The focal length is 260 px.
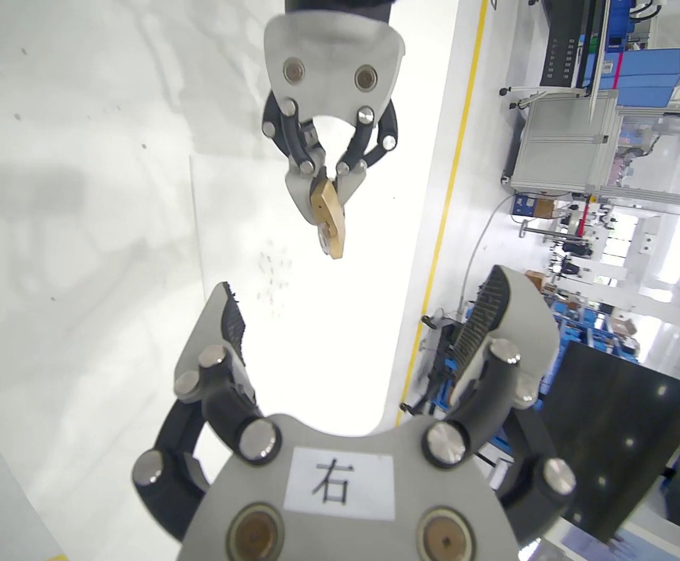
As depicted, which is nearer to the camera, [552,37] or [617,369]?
[617,369]

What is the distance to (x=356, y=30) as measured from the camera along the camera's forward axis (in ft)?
0.388

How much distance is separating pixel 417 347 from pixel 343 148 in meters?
2.492

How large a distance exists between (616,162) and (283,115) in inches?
143.34

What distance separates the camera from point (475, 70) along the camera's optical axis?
6.430ft

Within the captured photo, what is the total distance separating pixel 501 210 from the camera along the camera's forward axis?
3230mm

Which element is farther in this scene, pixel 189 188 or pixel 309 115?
pixel 189 188

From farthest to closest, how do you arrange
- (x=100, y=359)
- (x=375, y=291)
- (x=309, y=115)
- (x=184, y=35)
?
(x=375, y=291)
(x=100, y=359)
(x=184, y=35)
(x=309, y=115)

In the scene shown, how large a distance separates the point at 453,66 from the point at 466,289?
227.6cm

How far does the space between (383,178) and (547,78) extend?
3041 millimetres

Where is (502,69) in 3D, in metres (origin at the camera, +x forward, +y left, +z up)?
(2.267, -1.452, 1.856)

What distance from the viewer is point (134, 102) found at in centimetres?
19.0

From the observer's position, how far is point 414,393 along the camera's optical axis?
280.7 centimetres

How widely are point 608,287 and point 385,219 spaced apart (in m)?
7.849

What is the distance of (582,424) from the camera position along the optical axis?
1695 mm

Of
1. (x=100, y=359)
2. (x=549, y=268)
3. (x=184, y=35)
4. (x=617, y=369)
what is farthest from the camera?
(x=549, y=268)

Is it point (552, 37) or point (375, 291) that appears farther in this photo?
point (552, 37)

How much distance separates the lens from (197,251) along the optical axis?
256 millimetres

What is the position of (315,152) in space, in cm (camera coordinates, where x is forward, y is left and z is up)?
(16.9, 2.1, 7.8)

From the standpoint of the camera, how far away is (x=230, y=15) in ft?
0.704

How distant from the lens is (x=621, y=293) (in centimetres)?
541.3

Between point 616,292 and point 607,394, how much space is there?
5849mm

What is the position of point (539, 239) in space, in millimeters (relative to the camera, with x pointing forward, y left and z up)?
(5384, -4138, 605)
